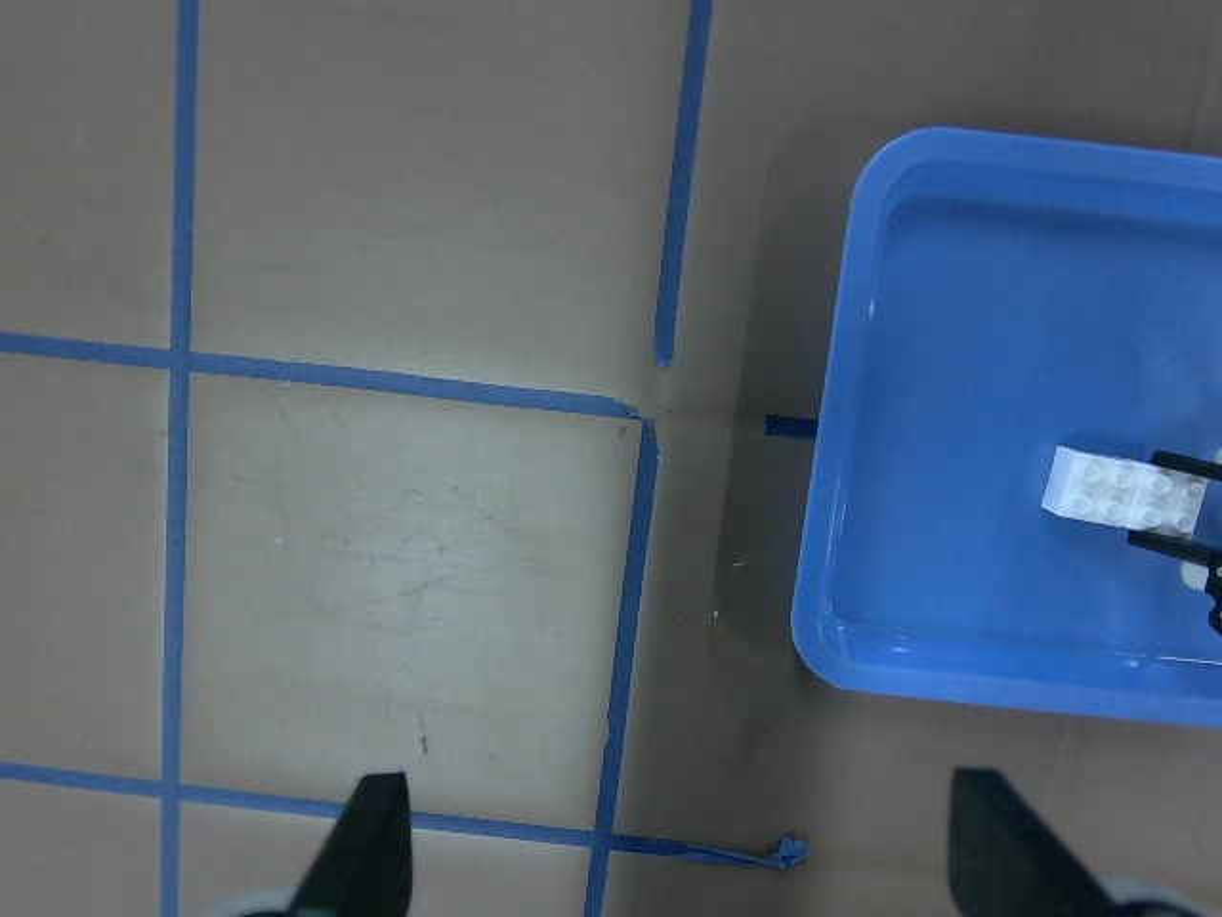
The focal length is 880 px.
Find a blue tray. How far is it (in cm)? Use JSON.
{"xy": [1028, 306], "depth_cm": 43.1}
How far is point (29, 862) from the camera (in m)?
0.50
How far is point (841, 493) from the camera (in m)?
0.45
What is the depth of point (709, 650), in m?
0.47
